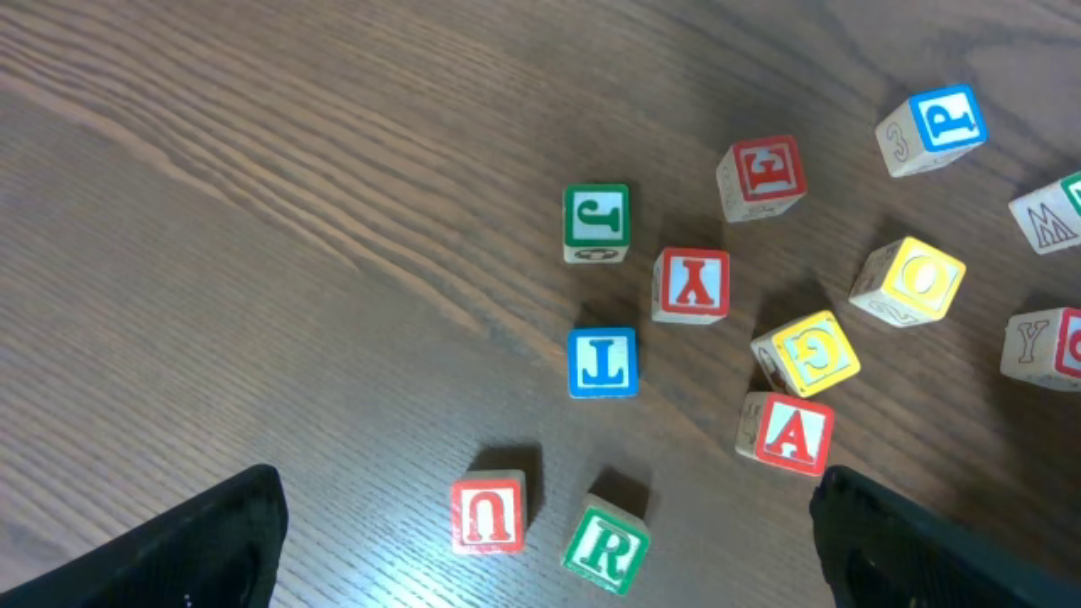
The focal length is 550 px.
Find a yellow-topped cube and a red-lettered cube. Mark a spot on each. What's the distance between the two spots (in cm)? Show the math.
Yellow-topped cube: at (804, 353), depth ≈ 23.9 cm
Red-lettered cube: at (490, 490), depth ≈ 23.5 cm
Gap across the image ≈ 14.9 cm
Depth gap = 23.9 − 23.5 = 0.4 cm
Straight-line distance = √(gap across the image² + depth gap²) = √(14.9² + 0.4²) = 14.9 cm
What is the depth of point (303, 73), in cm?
30.4
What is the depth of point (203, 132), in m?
0.300
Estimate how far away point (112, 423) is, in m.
0.277
